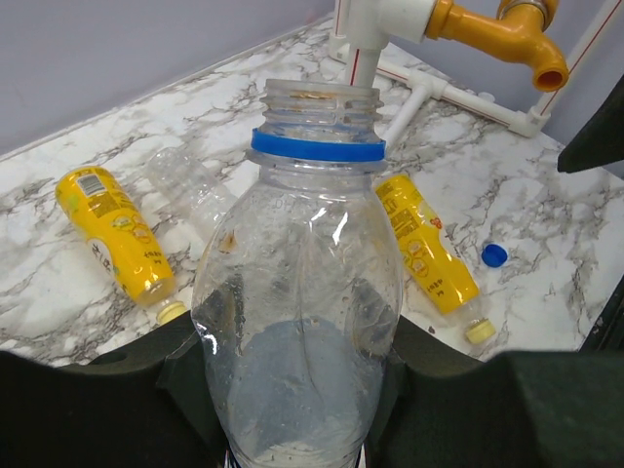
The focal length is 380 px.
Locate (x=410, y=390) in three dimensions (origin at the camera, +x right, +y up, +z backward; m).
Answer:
(0.015, -0.024, -0.061)

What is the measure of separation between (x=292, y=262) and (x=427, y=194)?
0.519m

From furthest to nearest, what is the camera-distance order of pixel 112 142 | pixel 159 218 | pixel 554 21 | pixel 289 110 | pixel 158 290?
1. pixel 554 21
2. pixel 112 142
3. pixel 159 218
4. pixel 158 290
5. pixel 289 110

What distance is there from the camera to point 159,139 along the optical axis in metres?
0.578

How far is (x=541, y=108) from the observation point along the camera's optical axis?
612 millimetres

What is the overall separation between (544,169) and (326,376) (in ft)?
2.207

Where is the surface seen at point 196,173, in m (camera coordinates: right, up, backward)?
(-0.169, 0.093, -0.542)

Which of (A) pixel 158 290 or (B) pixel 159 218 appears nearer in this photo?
(A) pixel 158 290

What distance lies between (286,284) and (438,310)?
1.373ft

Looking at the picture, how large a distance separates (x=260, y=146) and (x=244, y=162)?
1.664ft

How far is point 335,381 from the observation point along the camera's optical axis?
0.079 m

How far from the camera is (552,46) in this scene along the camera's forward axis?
24.4 cm

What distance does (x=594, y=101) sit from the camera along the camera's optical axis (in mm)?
635

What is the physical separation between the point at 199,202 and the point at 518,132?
1.789ft

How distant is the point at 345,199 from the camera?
81 millimetres

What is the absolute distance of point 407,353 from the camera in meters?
0.079

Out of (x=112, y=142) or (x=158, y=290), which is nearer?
(x=158, y=290)

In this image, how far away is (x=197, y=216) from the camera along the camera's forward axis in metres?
0.501

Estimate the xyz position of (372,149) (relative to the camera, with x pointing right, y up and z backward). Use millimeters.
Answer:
(12, 19, -81)

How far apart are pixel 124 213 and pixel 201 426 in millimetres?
399

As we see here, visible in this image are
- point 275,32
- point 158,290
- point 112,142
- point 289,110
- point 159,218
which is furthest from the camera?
point 275,32

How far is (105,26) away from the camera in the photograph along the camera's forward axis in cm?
53.5

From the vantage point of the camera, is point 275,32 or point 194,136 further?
point 275,32
